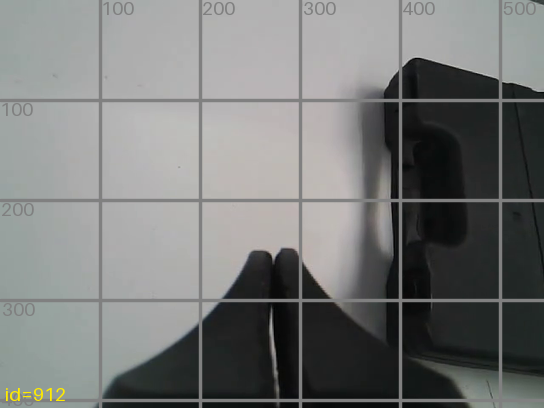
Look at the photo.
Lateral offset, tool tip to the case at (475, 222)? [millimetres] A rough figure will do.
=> Right by 167 millimeters
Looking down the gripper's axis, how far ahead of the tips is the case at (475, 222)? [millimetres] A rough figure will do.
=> 214 millimeters
